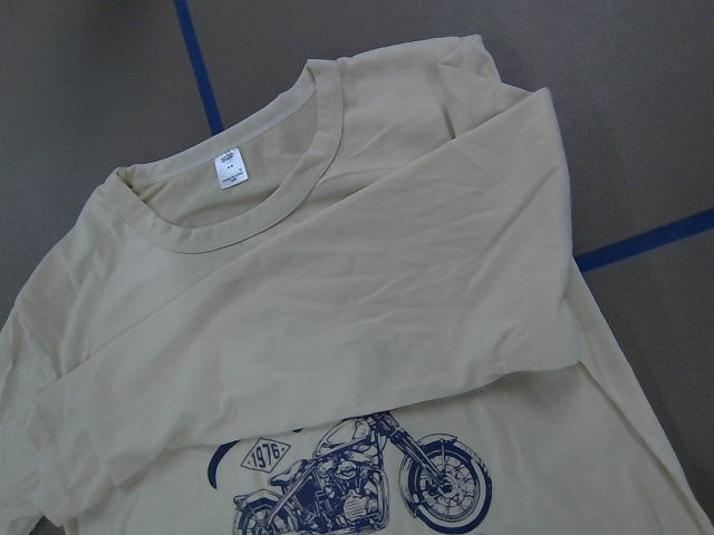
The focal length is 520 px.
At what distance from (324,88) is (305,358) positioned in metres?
0.177

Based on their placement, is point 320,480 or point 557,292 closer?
point 557,292

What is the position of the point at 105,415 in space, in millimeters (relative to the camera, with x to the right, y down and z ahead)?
(-182, 107, 370)

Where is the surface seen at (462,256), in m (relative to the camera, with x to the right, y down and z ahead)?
(0.061, -0.005, 0.301)

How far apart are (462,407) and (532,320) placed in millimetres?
71

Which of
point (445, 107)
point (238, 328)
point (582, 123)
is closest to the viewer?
point (582, 123)

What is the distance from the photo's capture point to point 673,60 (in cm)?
28.2

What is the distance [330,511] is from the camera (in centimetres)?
32.2

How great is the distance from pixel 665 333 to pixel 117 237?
368mm

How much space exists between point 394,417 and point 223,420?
0.377 ft

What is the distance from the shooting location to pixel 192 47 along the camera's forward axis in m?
0.384

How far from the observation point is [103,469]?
36.4 centimetres

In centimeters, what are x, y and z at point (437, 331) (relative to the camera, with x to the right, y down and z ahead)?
(4.7, 3.9, 30.6)

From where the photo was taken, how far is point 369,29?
340 mm

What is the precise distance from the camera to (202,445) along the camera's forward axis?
352mm

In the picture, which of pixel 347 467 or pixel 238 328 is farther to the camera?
pixel 238 328

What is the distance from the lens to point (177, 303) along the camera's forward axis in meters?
0.365

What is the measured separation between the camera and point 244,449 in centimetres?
34.2

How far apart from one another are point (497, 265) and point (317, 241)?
11.5cm

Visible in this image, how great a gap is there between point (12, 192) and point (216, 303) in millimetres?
224

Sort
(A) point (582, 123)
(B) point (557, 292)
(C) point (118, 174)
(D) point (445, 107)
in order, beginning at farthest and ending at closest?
(C) point (118, 174)
(D) point (445, 107)
(A) point (582, 123)
(B) point (557, 292)

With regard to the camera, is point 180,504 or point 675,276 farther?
point 180,504

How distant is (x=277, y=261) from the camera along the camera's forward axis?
1.127 ft
